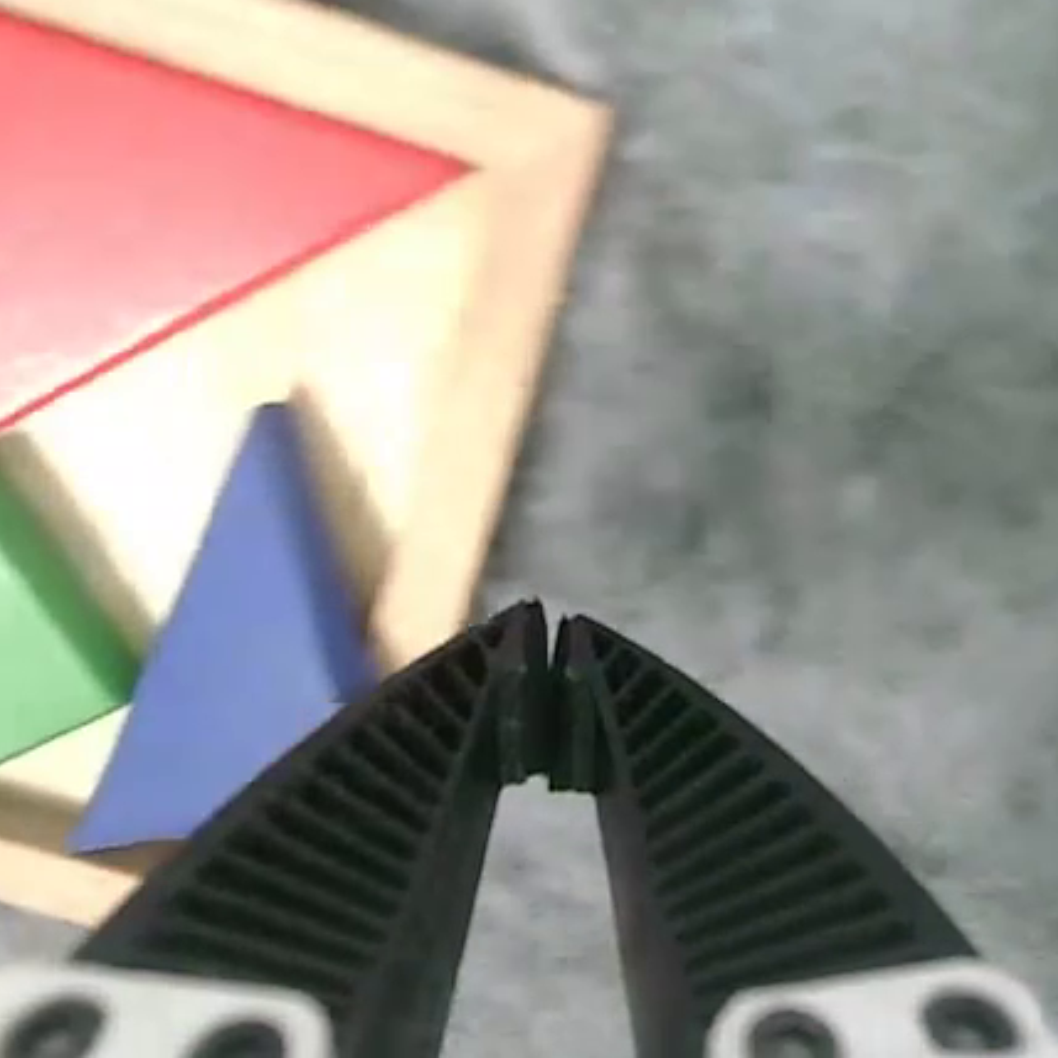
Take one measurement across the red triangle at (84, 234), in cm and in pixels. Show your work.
Physical size ≈ 4.3 cm
Edges: (27, 410), (142, 59)
Apparent size = sqrt((142 - 27)^2 + (410 - 59)^2) = 369 px
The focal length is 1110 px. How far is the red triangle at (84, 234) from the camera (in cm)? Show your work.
Distance from the camera = focal length * physical size / apparent size = 1110 * 4.3 / 369 = 12.9 cm
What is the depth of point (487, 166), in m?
0.125
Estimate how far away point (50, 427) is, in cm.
14.0
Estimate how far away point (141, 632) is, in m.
0.148
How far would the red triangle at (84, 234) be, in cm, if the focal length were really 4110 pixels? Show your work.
Distance from the camera = focal length * physical size / apparent size = 4110 * 4.3 / 369 = 47.9 cm
